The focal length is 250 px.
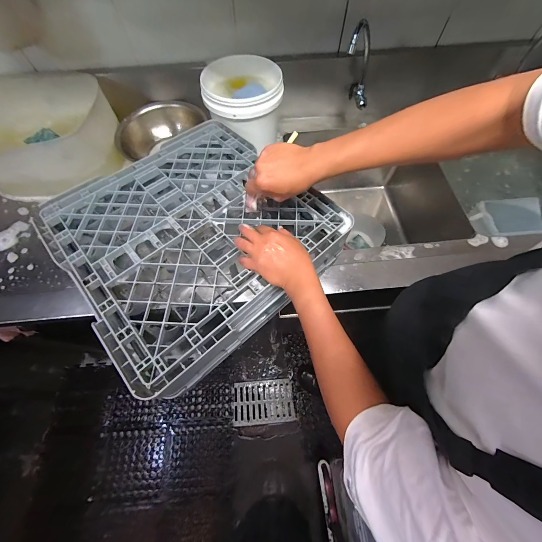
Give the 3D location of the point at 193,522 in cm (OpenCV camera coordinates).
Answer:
(-33.0, 106.8, 107.6)

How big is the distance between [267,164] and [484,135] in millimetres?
285

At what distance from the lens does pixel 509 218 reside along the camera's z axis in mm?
793

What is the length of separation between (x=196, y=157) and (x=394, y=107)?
2.428 ft

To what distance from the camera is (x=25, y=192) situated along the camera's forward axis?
70.8 centimetres

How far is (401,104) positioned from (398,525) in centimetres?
111.0

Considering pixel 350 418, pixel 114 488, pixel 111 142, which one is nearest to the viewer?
pixel 350 418

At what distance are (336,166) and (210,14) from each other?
2.079ft

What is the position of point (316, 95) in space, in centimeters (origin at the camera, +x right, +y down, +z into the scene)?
(15.0, -58.3, 84.3)

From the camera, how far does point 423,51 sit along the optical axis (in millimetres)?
772

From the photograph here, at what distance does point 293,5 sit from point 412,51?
379mm

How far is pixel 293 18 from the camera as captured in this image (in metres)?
0.693

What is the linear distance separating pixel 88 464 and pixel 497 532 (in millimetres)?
1511

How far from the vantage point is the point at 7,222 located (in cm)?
70.7

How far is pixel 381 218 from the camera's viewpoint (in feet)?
3.585

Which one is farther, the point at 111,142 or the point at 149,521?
the point at 149,521

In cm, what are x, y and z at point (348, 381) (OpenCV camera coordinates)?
(10.5, 15.0, 34.5)

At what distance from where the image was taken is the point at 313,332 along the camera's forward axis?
15.41 inches

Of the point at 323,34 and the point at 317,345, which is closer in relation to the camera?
the point at 317,345

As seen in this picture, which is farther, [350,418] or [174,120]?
[174,120]

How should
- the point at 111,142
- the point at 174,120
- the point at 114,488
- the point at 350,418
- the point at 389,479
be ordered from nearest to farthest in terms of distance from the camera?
the point at 389,479 < the point at 350,418 < the point at 111,142 < the point at 174,120 < the point at 114,488

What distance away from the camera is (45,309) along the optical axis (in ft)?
1.888

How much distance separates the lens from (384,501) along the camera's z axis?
244mm
